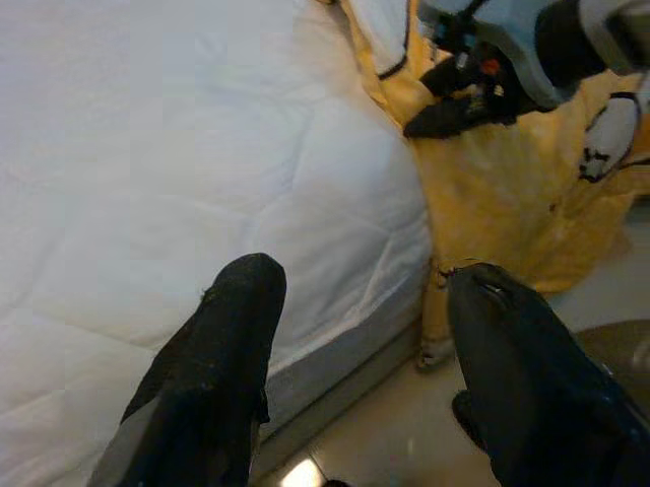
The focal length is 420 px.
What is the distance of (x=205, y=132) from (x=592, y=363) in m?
0.32

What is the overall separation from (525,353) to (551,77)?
227mm

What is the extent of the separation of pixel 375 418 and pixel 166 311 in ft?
2.17

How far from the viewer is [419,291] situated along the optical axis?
0.46 m

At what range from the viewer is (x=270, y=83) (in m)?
0.35

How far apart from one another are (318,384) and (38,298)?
30.1 centimetres

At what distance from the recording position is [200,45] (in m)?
0.38

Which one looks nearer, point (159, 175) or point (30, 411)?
point (30, 411)

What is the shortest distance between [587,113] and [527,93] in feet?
0.78

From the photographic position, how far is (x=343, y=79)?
0.36 m

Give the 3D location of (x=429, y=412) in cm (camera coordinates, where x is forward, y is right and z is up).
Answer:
(83.5, 20.2, -33.4)

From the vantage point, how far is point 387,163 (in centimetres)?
33.8

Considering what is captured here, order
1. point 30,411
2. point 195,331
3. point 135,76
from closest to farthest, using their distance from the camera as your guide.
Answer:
point 195,331
point 30,411
point 135,76

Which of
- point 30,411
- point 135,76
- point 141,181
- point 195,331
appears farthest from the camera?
point 135,76

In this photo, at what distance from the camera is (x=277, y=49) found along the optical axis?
37.4 centimetres

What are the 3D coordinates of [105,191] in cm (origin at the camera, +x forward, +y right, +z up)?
(30.0, -16.2, 4.0)

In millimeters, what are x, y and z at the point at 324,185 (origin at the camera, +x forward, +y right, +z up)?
(320, -3, 47)

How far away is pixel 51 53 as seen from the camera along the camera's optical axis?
0.38m

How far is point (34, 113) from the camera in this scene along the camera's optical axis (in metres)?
0.34

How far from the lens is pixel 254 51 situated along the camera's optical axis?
0.37 meters

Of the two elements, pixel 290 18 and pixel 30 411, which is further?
pixel 290 18

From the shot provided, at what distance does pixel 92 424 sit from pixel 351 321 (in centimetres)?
20.1

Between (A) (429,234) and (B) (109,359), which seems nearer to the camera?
(B) (109,359)
